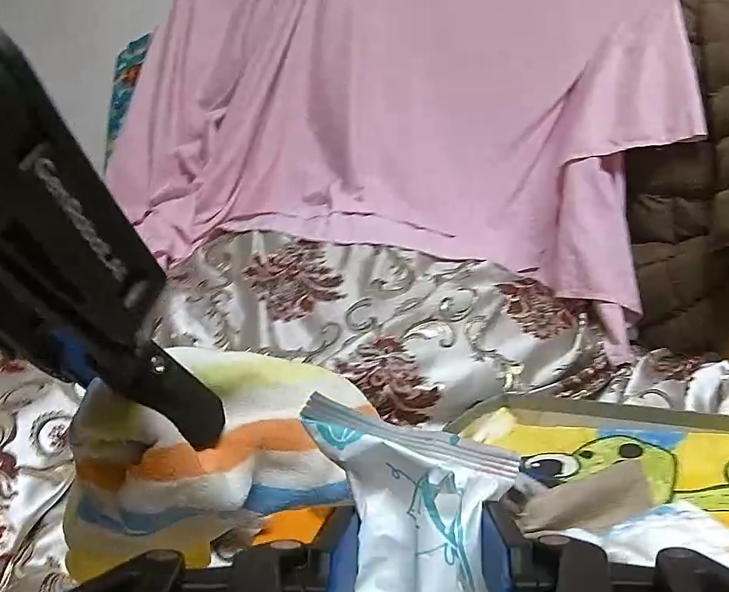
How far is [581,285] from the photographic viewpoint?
0.819 metres

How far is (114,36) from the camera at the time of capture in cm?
129.7

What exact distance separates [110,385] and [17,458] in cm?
33.8

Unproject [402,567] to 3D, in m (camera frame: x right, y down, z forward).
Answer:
(0.008, 0.063, 0.122)

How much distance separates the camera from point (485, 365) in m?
0.691

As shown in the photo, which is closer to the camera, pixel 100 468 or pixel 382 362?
pixel 100 468

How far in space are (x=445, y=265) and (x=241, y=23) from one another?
2.620 ft

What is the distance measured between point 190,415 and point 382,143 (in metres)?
1.032

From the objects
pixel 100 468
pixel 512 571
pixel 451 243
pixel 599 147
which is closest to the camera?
pixel 512 571

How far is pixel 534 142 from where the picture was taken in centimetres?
111.5

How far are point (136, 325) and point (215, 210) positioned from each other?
1057 mm

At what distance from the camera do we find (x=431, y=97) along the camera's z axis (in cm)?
113.9

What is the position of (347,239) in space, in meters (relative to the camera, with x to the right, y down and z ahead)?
(-0.027, -0.089, 0.905)

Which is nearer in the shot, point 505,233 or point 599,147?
point 599,147

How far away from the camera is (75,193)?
4.02 inches

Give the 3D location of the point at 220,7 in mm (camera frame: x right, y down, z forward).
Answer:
(-352, -697, 1213)

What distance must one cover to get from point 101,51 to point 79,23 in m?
0.138

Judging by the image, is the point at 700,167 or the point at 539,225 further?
the point at 539,225

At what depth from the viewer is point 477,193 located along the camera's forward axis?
1.124 m

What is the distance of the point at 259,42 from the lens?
3.907ft

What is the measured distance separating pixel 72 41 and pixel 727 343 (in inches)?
65.14

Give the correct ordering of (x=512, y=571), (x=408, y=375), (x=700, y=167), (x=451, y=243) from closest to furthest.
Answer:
(x=512, y=571), (x=408, y=375), (x=700, y=167), (x=451, y=243)

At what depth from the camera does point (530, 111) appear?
3.660 ft
